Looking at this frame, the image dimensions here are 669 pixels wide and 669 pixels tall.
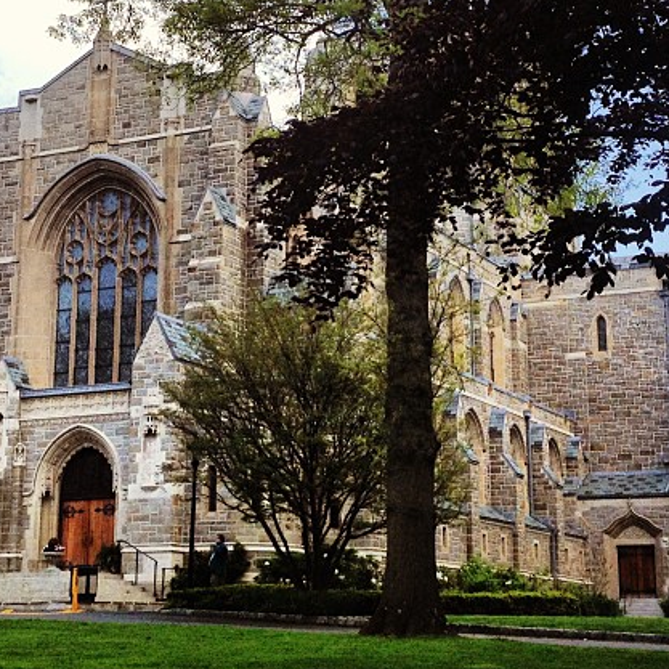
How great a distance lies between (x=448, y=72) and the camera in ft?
32.9

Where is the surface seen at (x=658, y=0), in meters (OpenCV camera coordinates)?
(2.48, -2.56, 9.82)

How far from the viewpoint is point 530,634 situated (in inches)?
772

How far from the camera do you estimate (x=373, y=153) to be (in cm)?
1073

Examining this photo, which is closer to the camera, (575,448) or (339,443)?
(339,443)

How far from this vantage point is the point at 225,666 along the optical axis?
12.8 m

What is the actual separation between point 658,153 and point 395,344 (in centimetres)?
711

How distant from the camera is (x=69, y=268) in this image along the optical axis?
41.3 metres

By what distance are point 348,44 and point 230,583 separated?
17472 mm

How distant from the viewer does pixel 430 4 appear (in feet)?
35.2

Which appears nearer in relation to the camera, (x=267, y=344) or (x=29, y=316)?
(x=267, y=344)

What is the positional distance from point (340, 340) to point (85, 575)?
9006mm

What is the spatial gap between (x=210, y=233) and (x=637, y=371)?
24.9 metres

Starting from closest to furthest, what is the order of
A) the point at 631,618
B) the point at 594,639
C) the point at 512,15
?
the point at 512,15, the point at 594,639, the point at 631,618

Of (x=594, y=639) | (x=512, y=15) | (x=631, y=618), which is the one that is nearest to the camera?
(x=512, y=15)

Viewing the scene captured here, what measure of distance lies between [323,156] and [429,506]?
7.24 meters

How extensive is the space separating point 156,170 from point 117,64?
13.5ft

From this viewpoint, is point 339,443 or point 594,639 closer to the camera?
point 594,639

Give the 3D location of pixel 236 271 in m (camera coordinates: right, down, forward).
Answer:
(-2.87, -1.83, 37.08)

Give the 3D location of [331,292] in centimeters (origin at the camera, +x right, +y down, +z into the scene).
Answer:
(-3, -39, 1181)

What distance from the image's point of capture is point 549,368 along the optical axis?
56.6 m

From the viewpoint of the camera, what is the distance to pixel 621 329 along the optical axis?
5527 centimetres

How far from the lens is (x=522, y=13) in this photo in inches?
374
